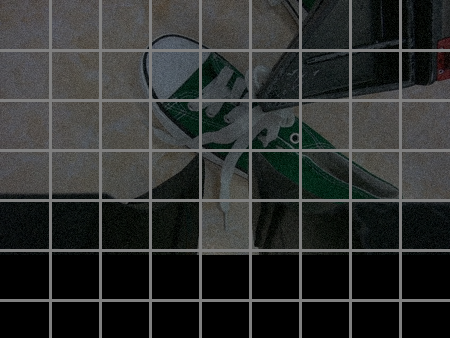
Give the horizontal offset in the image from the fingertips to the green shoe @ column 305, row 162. right 6.8 cm
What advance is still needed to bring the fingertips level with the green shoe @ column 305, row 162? about 2.6 cm
